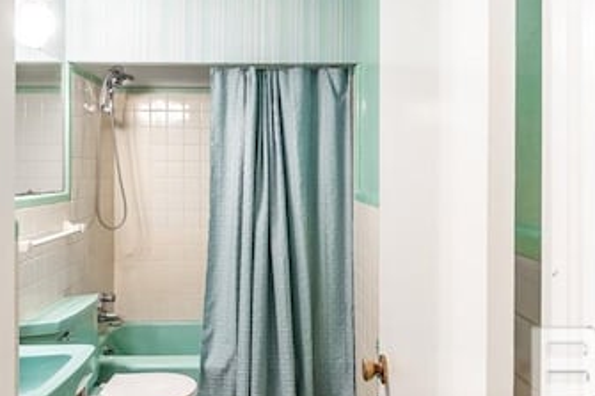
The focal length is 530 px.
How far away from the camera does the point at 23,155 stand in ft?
7.47

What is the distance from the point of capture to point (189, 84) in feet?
11.3

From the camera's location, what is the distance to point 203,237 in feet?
11.6

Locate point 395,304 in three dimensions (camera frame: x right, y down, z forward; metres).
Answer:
(0.20, 0.22, 1.12)

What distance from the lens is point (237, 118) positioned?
284 cm

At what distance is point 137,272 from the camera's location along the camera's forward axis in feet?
11.5

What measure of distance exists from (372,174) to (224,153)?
0.92 m

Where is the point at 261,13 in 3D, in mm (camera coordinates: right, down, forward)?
(-183, -953, 2674)

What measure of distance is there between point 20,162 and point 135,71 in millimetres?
1124

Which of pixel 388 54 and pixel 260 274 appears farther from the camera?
pixel 260 274

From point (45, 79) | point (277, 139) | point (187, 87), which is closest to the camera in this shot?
point (45, 79)

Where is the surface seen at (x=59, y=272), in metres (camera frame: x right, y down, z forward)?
(-1.11, 0.34, 2.50)

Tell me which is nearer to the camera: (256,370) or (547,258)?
(547,258)

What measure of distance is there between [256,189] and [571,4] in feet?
7.83

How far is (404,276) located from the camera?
1055 millimetres

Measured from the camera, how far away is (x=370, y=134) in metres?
2.37

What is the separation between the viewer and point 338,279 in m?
2.88

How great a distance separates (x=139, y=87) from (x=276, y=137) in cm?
116

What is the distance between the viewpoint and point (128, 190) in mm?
3467

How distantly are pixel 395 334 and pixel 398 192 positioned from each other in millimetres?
293

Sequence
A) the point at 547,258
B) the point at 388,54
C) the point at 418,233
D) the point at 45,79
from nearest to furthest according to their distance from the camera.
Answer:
1. the point at 547,258
2. the point at 418,233
3. the point at 388,54
4. the point at 45,79

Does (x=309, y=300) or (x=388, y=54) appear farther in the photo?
(x=309, y=300)

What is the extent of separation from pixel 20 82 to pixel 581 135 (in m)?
2.21
